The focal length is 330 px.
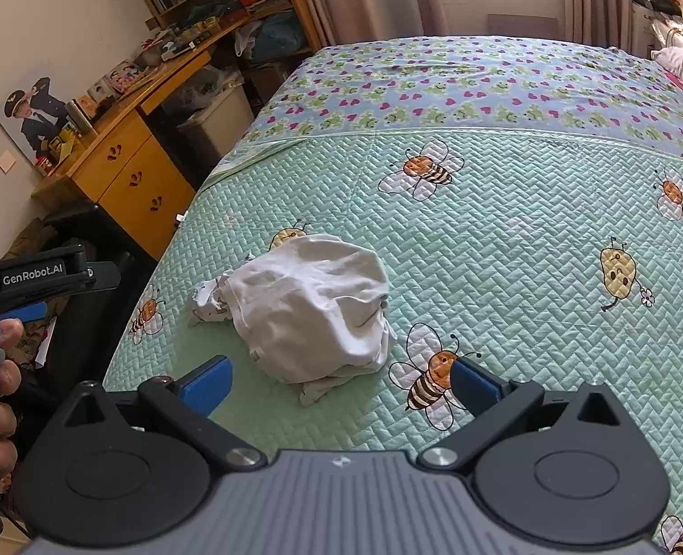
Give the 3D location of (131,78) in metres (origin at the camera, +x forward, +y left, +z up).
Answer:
(1.350, 1.162, 1.100)

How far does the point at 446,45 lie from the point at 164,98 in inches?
45.74

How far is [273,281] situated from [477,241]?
315 mm

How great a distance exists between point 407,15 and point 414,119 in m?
1.45

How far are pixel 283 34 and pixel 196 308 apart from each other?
1797 millimetres

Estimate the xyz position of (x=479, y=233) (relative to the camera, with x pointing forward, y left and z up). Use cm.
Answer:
(49.7, -21.7, 7.0)

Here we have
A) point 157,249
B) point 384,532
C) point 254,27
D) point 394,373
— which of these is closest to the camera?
point 384,532

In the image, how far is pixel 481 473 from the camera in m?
0.05

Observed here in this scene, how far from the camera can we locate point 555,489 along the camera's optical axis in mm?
41

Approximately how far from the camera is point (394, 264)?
51.1 centimetres

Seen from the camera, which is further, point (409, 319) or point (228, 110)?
point (228, 110)

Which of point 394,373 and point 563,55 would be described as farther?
point 563,55

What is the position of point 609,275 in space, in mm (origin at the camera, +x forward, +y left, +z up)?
(387, -404, 4)

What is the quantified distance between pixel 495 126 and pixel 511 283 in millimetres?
415

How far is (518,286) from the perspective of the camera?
0.43 metres

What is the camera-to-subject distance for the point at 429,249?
0.51 m

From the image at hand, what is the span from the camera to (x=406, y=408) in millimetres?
385

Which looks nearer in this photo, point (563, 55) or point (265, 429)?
point (265, 429)

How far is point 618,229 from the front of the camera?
0.42m

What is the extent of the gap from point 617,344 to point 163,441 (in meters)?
0.50

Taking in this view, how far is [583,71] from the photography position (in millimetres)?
713

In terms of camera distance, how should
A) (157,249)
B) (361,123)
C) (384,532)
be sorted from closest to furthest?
1. (384,532)
2. (361,123)
3. (157,249)

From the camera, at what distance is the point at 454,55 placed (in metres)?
0.90
